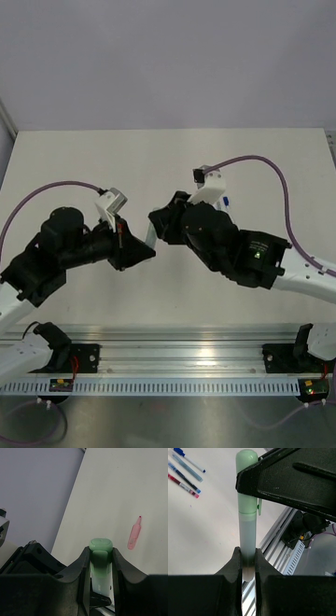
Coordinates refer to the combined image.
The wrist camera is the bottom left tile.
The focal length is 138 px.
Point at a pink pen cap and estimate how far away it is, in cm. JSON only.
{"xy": [133, 535], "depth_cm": 45.2}
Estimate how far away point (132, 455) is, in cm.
56.3
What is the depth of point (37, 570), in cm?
16.0
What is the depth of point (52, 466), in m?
0.68
